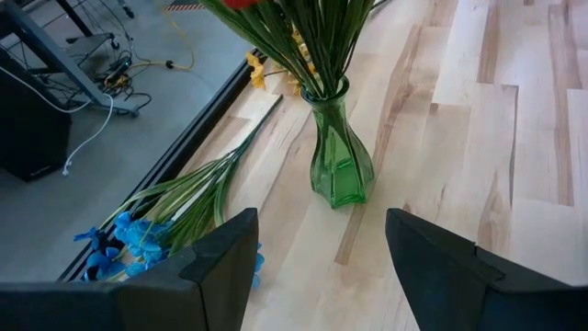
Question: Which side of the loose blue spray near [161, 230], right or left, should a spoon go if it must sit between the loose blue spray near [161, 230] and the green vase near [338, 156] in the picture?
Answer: right

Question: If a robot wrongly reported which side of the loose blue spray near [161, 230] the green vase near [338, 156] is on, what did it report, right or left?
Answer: left

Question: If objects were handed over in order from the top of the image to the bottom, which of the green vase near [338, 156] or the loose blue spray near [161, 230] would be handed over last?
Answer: the loose blue spray

